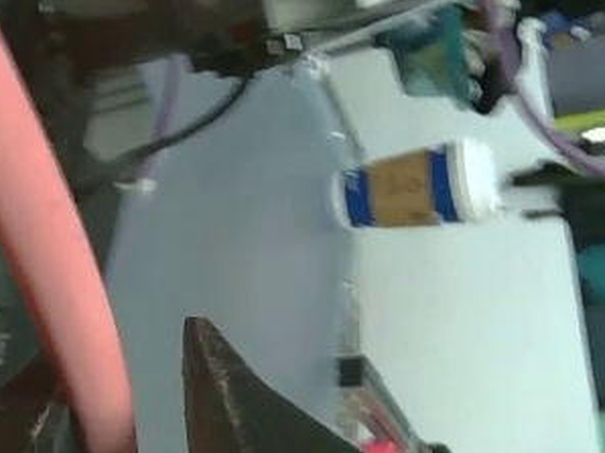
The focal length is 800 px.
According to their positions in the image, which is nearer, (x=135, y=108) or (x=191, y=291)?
(x=135, y=108)

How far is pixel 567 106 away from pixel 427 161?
217.1 centimetres

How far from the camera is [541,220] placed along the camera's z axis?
8.193 ft

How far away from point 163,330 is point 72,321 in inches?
14.95

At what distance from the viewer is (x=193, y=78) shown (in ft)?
1.820

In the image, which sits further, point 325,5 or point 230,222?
point 230,222

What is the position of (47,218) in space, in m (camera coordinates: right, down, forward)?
(-0.027, -0.001, 0.083)

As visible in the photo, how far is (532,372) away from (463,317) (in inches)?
9.05

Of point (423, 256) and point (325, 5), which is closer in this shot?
point (325, 5)

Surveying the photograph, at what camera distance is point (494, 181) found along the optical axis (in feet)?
2.733

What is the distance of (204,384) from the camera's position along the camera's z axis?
4.19 inches

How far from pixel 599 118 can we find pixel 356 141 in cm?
205.9

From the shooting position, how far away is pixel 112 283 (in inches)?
16.28

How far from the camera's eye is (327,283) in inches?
30.70

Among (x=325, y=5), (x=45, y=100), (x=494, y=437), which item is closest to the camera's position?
(x=325, y=5)

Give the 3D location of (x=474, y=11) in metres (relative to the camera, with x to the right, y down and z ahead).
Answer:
(0.190, -0.245, 0.959)

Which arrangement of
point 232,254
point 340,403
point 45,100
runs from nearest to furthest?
point 45,100 < point 232,254 < point 340,403

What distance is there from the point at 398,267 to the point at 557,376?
522 millimetres

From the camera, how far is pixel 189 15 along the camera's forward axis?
339mm

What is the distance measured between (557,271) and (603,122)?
25.83 inches

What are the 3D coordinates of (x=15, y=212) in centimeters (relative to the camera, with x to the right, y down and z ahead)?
(-3.0, -0.2, 8.1)

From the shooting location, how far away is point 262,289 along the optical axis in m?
0.624

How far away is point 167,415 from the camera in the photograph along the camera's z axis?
1.472 feet
